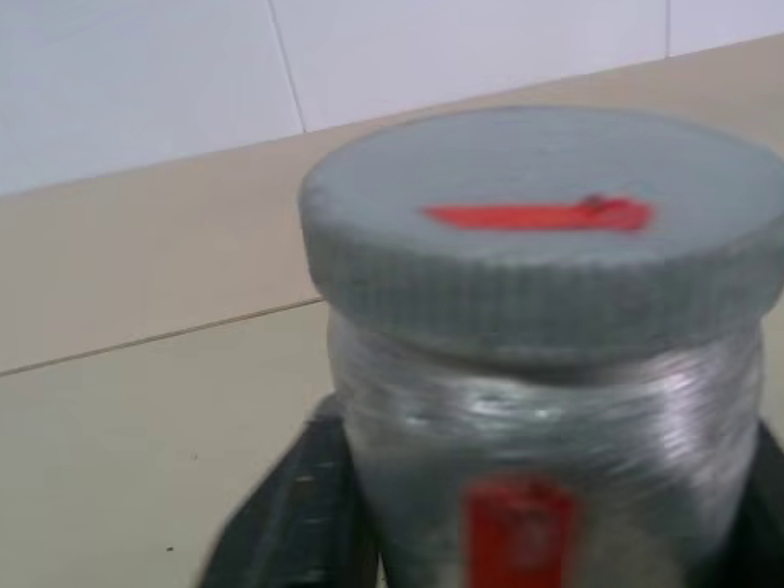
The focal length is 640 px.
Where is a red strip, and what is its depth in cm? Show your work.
Location: (595, 212)
Edge pixels: (424, 213), (652, 213)
Size in pixels = 652 - 424 = 228 px
Real size ≈ 2.0 cm
Depth = focal length * real size / size in pixels = 640 * 2.0 / 228 = 5.6 cm
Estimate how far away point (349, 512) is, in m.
0.07
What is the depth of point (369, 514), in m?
0.07
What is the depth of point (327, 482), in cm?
6.9
